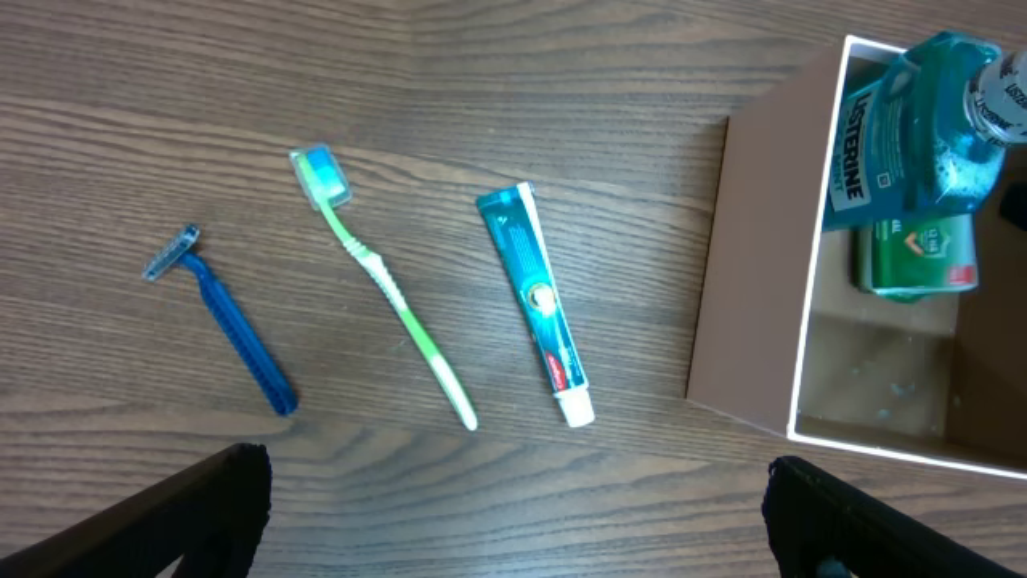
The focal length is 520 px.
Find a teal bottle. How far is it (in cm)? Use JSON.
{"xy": [933, 121], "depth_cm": 20.4}
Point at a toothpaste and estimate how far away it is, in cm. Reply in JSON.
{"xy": [507, 206], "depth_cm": 30.8}
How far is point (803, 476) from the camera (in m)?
0.084
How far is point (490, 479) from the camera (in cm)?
30.8
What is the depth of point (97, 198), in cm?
28.9
